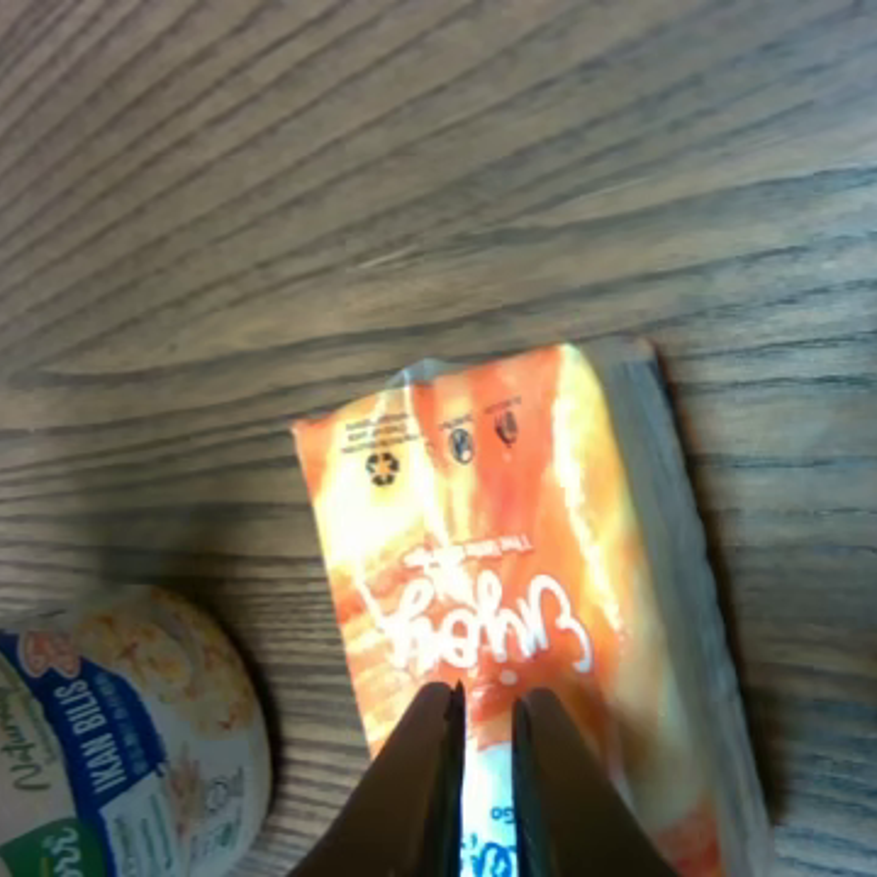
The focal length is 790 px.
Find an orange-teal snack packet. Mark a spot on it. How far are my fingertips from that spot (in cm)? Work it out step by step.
Where the fingertips would meet: at (493, 725), depth ≈ 9.5 cm
Orange-teal snack packet: at (510, 524), depth ≈ 9.6 cm
Forward = object depth − fingertip depth = 9.6 − 9.5 = 0.1 cm
Right of the fingertips ≈ 0.2 cm
Down from the fingertips ≈ -2.4 cm
Distance = √(forward² + right² + down²) = √(0.1² + 0.2² + (-2.4)²) = 2.4 cm
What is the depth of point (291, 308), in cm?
15.1
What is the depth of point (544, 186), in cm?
12.0
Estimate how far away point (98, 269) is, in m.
0.181
